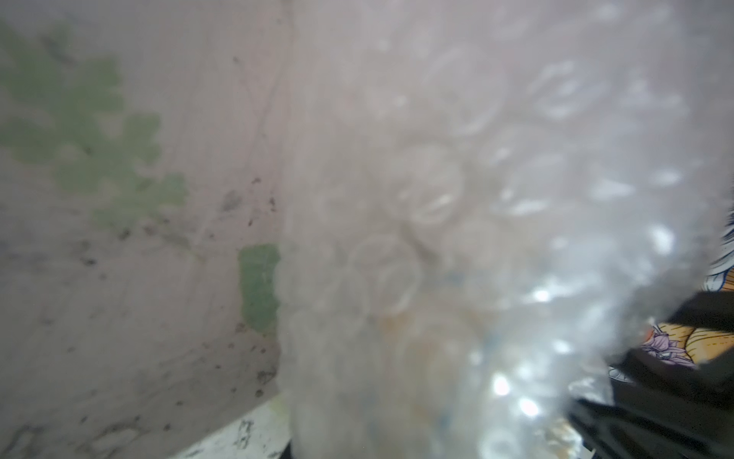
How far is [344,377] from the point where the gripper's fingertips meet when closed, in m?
0.029

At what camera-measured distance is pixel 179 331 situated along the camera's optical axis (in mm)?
62

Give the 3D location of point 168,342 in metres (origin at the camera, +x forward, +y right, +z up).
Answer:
(0.062, -0.046, -0.027)

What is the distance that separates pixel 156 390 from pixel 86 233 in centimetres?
4.1

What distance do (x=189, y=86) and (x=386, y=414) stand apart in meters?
0.080

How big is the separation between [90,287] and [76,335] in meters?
0.010

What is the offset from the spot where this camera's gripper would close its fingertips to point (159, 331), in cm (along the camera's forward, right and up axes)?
(-3.5, -4.7, 2.7)

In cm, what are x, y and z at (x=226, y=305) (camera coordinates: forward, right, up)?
(6.6, -3.4, -2.0)

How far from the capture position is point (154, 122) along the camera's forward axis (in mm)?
47

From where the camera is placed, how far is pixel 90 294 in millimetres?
51

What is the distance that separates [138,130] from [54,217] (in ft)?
0.064

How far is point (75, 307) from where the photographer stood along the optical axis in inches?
1.98

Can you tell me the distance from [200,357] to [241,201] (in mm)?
40

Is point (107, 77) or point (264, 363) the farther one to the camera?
point (264, 363)

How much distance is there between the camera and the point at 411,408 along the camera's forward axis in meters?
0.063

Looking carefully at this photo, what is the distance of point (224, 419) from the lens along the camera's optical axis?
0.076 metres

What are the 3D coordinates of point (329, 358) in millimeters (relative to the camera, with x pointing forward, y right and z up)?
(72, -8, -35)

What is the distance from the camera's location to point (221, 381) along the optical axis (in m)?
0.071

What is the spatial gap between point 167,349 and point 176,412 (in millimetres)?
19

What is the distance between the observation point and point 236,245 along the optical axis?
0.206 feet

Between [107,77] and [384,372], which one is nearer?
[107,77]

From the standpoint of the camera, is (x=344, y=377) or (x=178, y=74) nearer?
(x=178, y=74)

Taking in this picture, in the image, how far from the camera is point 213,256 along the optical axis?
0.200 ft
